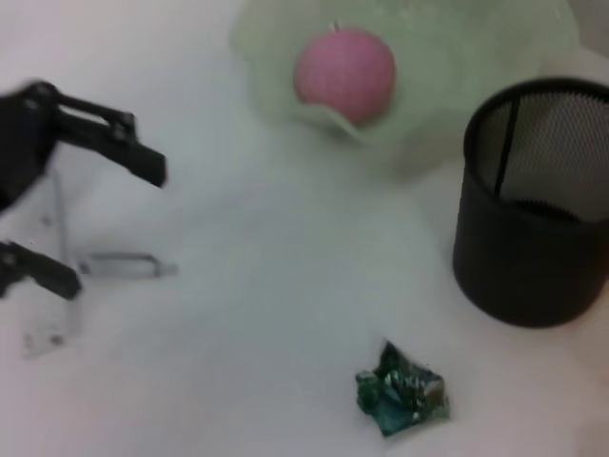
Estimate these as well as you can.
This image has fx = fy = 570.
Prompt: In this picture, how far from the camera is the spot at pixel (31, 380)?
A: 0.333 m
B: 0.700 m
Response: A: 0.333 m

Prompt: In this picture, how far from the camera is the spot at pixel (218, 48)?
A: 0.475 m
B: 0.234 m
C: 0.964 m
Response: A: 0.475 m

Prompt: In this picture, how far from the camera is the spot at pixel (459, 152)?
A: 0.381 m
B: 0.232 m
C: 0.141 m
D: 0.086 m
Response: A: 0.381 m

Prompt: In this picture, how far from the camera is the spot at pixel (68, 350)?
A: 0.160 m
B: 0.340 m
Response: B: 0.340 m

